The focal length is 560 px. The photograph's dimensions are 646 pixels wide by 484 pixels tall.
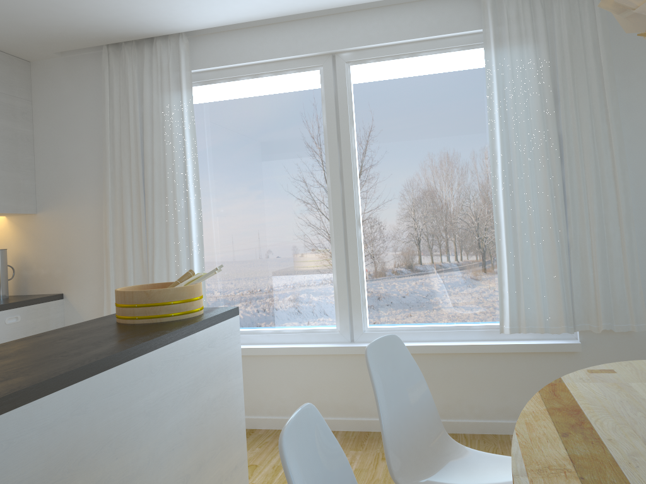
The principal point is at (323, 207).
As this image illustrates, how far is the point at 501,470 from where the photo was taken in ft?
6.05

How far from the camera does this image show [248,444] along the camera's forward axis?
136 inches

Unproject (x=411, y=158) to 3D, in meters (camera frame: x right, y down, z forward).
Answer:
(0.57, -0.31, 3.62)

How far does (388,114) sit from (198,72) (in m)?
1.39

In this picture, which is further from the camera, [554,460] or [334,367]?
[334,367]

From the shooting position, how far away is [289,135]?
3.82 m

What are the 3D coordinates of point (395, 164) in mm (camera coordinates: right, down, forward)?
(475, -278, 3639)

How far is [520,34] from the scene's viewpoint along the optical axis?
10.9 ft

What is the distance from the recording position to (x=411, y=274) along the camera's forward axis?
360 cm

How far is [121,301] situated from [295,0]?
82.2 inches

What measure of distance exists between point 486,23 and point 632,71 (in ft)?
2.89

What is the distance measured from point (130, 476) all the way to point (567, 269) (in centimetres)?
250

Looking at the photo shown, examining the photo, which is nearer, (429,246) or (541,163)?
(541,163)

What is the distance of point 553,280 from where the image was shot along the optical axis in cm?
319

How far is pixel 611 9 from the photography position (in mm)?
1202

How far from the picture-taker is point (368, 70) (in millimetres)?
3699

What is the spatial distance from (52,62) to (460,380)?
12.0 ft

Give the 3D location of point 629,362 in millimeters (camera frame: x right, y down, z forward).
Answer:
(1132, 577, 2064)

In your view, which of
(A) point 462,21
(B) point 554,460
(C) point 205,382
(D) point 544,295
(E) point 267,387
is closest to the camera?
(B) point 554,460

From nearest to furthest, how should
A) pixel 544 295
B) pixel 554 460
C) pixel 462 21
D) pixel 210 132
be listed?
1. pixel 554 460
2. pixel 544 295
3. pixel 462 21
4. pixel 210 132

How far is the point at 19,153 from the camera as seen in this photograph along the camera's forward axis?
4.05 metres

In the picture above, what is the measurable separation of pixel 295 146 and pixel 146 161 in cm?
104

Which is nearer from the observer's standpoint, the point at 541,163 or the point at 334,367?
the point at 541,163
